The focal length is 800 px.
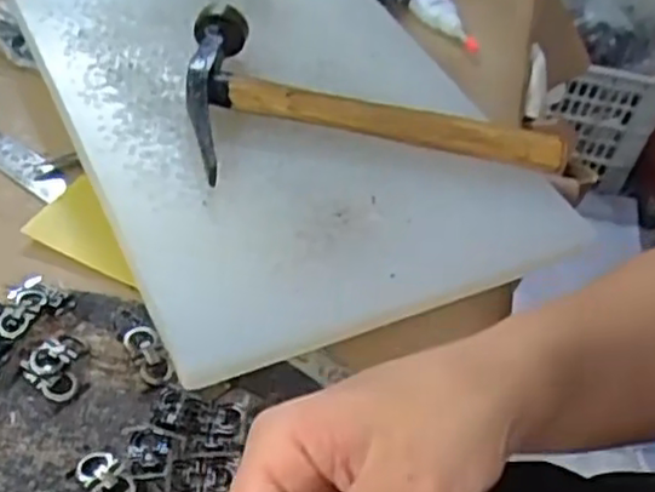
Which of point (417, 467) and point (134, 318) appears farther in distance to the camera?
point (134, 318)

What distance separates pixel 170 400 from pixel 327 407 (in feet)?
0.464

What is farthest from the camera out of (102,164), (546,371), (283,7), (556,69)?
(556,69)

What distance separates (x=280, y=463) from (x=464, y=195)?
275 mm

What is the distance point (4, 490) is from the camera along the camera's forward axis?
33.9cm

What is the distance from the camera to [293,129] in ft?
1.618

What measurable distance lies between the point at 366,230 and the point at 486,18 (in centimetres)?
36.1

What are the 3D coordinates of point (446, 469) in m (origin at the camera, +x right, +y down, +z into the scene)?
(0.035, 0.066, 0.241)

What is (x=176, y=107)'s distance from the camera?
498 mm

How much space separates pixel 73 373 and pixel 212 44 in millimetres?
231

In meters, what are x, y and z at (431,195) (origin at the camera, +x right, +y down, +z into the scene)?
(0.061, -0.030, 0.477)

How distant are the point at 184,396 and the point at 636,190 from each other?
1453mm

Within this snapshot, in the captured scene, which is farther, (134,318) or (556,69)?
(556,69)

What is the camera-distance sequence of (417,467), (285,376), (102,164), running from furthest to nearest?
(102,164)
(285,376)
(417,467)

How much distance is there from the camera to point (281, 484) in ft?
0.816

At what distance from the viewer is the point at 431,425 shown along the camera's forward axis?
0.246 m

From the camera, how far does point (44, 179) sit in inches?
19.91

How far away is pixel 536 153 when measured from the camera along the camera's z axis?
49.8 centimetres

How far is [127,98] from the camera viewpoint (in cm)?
49.9

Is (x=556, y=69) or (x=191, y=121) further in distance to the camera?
(x=556, y=69)

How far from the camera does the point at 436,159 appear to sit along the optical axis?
493mm

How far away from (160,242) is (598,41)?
152.7cm

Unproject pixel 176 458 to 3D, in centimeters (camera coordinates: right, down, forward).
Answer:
(-6.7, 9.4, 35.2)
